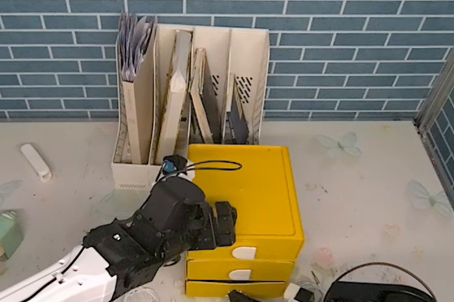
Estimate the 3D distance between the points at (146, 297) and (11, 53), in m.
0.64
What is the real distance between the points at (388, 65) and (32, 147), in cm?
87.2
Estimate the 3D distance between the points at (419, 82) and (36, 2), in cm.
92.5
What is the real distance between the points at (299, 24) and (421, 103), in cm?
43.4
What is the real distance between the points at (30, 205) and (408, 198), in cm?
86.2
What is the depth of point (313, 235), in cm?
102.1
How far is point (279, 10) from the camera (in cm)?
103.0
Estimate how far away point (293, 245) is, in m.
0.77
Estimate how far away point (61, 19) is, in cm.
104.4
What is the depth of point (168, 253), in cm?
63.5
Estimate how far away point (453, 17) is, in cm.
104.7
